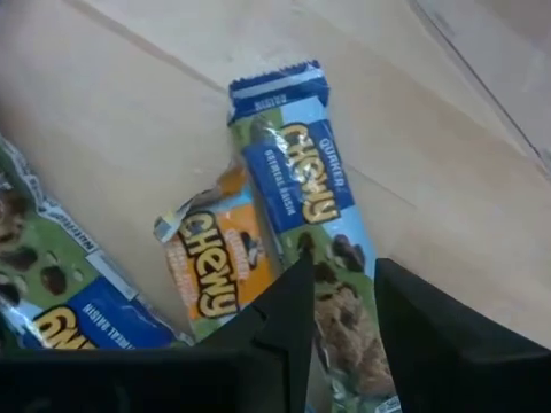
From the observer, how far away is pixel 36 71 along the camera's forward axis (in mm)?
133

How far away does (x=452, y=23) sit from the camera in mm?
145

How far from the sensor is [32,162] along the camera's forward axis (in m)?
0.132

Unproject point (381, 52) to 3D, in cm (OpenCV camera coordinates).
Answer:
(4.2, -6.0, 14.3)

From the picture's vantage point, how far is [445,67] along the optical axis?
14.5 cm

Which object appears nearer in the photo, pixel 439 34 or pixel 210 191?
pixel 210 191

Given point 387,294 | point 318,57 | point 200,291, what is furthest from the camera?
point 318,57

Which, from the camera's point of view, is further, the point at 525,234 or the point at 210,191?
the point at 525,234

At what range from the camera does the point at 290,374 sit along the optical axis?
6.4cm

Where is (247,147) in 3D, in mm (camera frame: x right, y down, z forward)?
(-9, -19, 124)

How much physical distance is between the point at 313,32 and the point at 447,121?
63mm

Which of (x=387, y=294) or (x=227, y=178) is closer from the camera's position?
(x=387, y=294)

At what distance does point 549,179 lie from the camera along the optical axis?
0.147m

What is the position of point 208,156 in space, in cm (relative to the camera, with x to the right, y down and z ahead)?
(-2.4, -1.8, 13.7)

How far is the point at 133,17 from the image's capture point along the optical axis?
136 mm

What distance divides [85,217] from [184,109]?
0.050 meters

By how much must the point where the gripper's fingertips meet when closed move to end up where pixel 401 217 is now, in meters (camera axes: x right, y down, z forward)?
(0.028, -0.015, 0.034)

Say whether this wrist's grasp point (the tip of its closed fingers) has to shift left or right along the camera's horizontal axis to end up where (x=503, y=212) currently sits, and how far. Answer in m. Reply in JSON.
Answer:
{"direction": "right", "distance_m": 0.073}

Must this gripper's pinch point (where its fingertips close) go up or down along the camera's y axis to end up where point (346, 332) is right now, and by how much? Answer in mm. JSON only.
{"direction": "down", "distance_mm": 23}

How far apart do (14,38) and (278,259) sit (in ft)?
0.380

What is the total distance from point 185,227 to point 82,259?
0.107 feet

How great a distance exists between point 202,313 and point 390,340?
6.0 centimetres

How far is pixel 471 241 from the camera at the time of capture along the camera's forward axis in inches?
5.66

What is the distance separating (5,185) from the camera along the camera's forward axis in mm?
113

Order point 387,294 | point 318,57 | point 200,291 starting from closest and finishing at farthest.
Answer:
point 387,294, point 200,291, point 318,57

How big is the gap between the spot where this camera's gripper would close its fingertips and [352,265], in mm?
15
